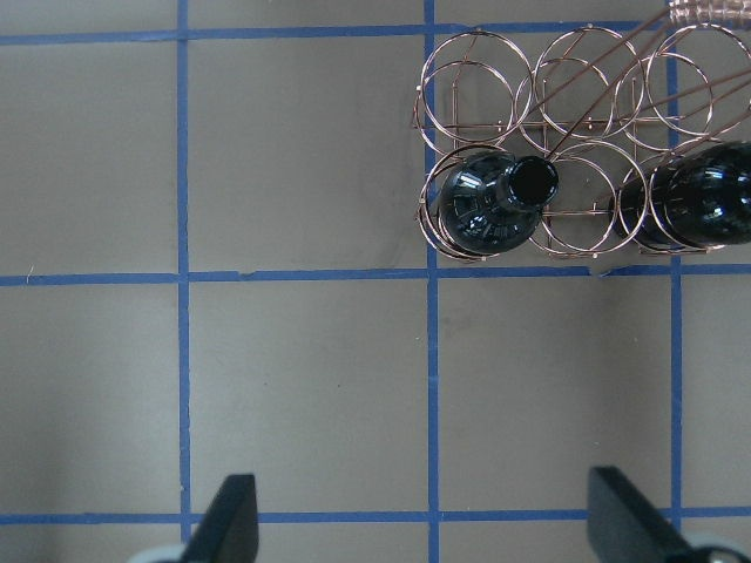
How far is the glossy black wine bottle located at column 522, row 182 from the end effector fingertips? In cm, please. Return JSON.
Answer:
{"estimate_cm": 18}
